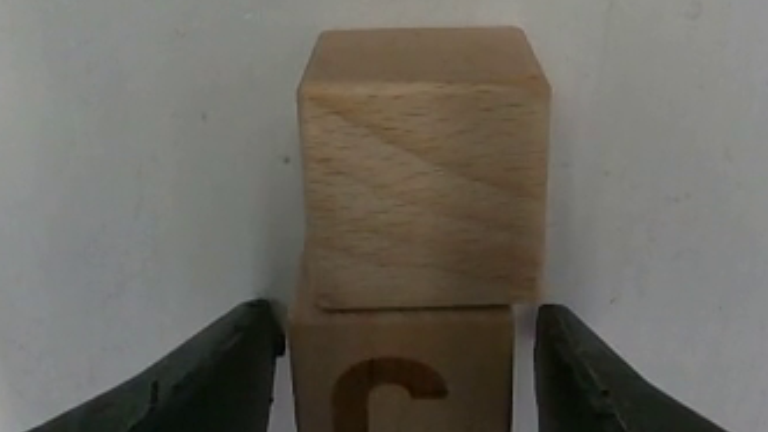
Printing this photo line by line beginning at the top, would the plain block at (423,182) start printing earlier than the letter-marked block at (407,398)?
Yes
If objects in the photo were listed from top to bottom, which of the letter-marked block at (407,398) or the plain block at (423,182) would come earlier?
The plain block
